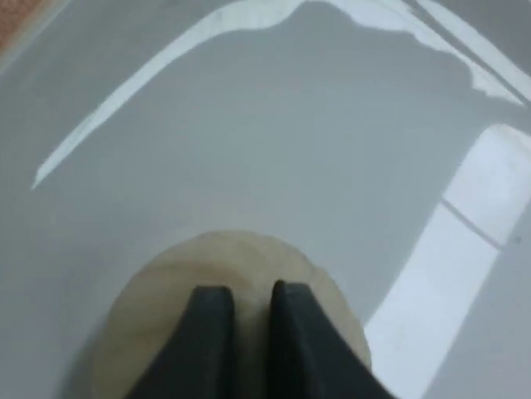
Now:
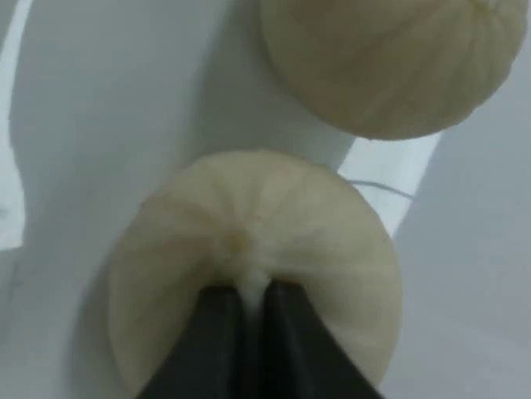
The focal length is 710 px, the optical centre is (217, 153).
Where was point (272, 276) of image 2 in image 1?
moved
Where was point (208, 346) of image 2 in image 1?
on the gripper
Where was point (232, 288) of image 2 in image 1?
on the gripper
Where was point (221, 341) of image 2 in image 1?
on the gripper
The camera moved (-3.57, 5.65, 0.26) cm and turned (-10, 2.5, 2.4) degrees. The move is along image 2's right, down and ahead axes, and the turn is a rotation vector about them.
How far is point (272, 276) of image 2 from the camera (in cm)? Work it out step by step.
In image 1: it moved, so can't triangulate
Depth by eye ≈ 11.4 cm
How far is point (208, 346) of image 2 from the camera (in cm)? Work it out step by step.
In image 1: it moves with the camera, so can't triangulate
Depth by eye ≈ 9.2 cm
